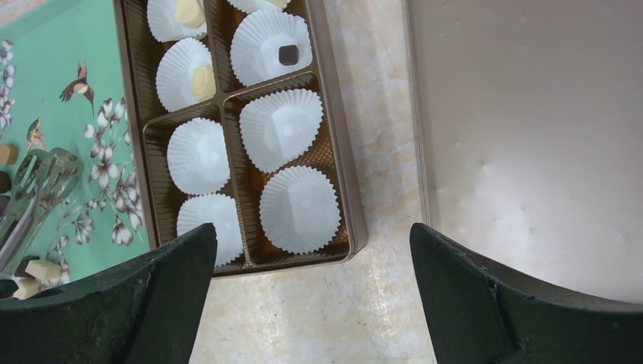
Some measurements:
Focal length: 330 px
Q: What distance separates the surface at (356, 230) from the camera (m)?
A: Maybe 0.270 m.
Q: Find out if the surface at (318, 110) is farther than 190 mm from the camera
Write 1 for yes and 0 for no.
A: 1
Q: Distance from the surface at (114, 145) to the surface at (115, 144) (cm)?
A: Approximately 0.2 cm.
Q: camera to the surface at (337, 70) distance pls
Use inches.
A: 12.4 in.
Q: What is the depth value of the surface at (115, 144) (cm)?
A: The surface at (115, 144) sits about 39.4 cm away.
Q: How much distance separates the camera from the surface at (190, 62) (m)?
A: Roughly 0.353 m from the viewpoint.
